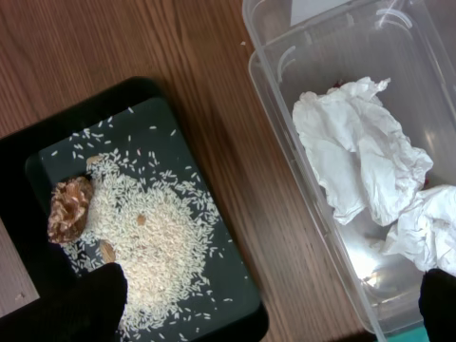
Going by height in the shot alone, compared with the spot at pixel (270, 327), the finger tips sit higher.
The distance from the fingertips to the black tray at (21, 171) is 34 cm.
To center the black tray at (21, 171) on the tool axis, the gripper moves 26 cm to the left and 6 cm down.
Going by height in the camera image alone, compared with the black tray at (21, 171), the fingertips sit lower.
